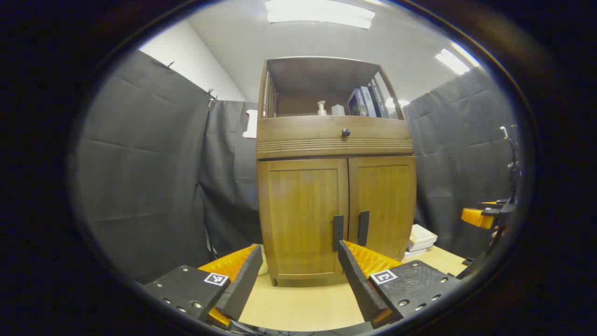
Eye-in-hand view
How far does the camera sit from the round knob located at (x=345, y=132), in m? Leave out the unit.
0.352

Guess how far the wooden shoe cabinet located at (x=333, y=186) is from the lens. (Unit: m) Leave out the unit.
0.355

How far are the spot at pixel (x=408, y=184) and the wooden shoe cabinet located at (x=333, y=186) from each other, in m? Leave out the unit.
0.230

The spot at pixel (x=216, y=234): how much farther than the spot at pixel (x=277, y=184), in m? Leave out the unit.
0.427

